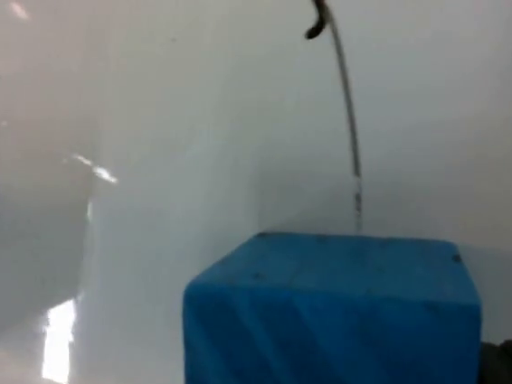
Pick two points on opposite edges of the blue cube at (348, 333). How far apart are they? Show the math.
Actual span ≈ 5.2 cm
Endpoints: (183, 333), (479, 333)
Apparent span = 479 − 183 = 296 px
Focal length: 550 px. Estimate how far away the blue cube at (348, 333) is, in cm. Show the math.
Depth = focal length × actual span ÷ apparent span = 550 × 5.2 ÷ 296 = 9.7 cm
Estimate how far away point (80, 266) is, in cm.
16.2
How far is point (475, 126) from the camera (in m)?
0.132
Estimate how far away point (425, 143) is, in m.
0.135
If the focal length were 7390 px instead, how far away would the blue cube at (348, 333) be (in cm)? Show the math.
Depth = focal length × actual span ÷ apparent span = 7390 × 5.2 ÷ 296 = 129.8 cm
